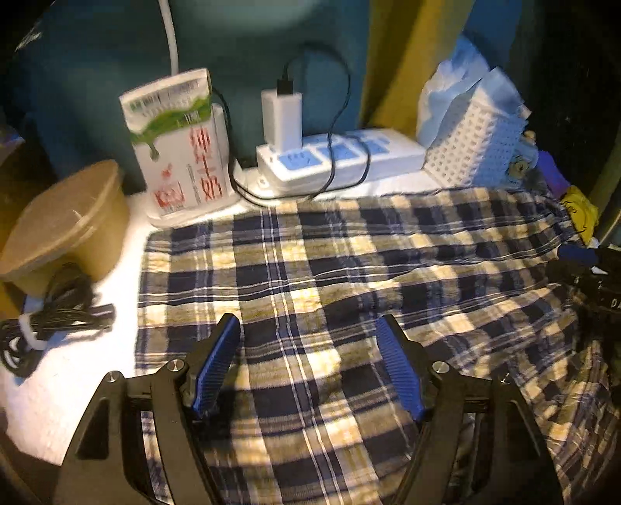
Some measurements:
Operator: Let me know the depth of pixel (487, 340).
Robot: 11.7 cm
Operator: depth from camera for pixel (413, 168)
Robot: 24.9 cm
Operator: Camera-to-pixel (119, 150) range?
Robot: 16.8 cm
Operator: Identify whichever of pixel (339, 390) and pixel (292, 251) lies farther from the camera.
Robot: Pixel (292, 251)
